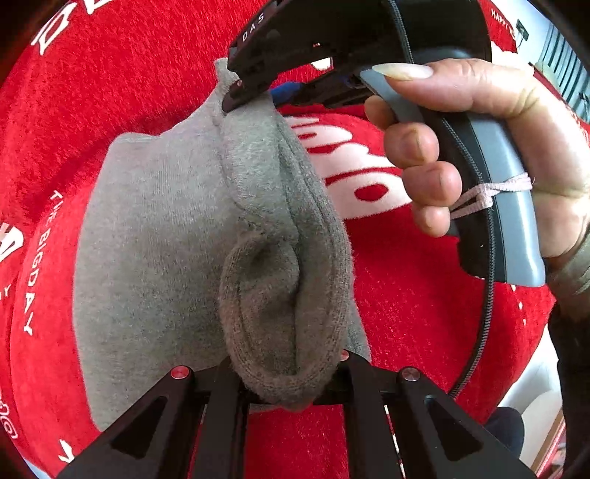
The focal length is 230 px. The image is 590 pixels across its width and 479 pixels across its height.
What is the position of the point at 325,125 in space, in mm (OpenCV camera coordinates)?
(43, -194, 310)

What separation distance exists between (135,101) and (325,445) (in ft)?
1.309

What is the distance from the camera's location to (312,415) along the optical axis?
115mm

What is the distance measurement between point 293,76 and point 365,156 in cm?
15.5

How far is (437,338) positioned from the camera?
144mm

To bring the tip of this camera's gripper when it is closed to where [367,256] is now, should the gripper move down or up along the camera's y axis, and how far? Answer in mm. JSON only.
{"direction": "up", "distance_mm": 31}

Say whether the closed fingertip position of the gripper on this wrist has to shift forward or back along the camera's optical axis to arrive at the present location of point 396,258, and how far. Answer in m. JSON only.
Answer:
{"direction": "forward", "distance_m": 0.046}

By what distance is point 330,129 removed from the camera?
29.9cm

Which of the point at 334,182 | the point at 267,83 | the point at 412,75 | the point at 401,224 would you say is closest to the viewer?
the point at 412,75

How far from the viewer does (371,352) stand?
5.42 inches

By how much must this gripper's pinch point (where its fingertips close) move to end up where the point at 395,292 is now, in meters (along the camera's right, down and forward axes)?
(0.076, -0.003, 0.031)

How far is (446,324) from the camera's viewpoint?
0.149 meters

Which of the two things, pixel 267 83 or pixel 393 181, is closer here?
pixel 267 83

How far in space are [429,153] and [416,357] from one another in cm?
13.7

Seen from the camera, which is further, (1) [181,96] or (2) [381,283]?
(1) [181,96]

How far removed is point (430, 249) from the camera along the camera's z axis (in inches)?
7.17

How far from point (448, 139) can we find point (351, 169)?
0.180m

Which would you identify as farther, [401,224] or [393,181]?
[393,181]

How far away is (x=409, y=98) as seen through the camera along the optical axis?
2.69 inches

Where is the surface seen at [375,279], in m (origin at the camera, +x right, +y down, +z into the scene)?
(0.059, 0.021, 0.166)

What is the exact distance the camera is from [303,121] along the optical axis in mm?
316

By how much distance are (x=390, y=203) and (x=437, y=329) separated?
0.411 ft

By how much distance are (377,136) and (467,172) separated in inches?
11.43

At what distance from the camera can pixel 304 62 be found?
9.0 centimetres

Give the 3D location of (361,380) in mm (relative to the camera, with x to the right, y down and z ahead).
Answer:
(21, 43, 65)

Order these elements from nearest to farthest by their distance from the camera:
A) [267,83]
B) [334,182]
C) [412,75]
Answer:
[412,75]
[267,83]
[334,182]

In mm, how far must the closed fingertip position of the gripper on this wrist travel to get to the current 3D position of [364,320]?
52
